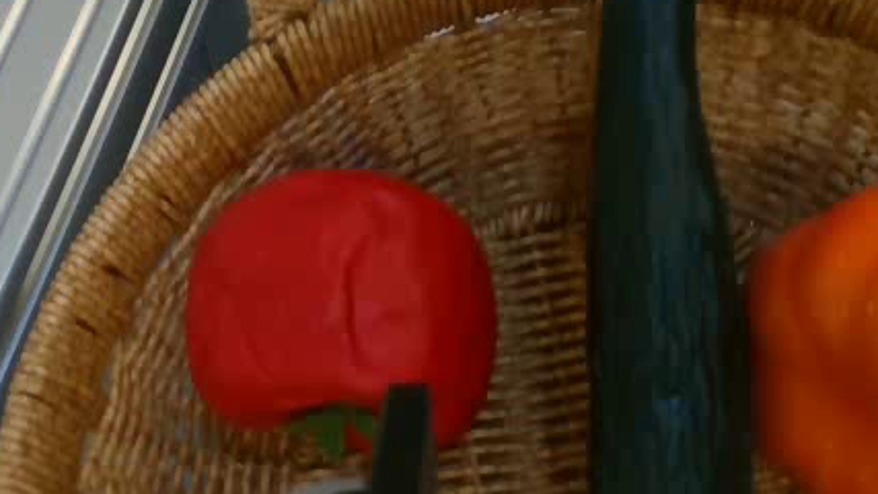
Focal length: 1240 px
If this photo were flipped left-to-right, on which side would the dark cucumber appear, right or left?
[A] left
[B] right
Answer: A
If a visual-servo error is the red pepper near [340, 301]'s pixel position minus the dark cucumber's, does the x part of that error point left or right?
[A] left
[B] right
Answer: A
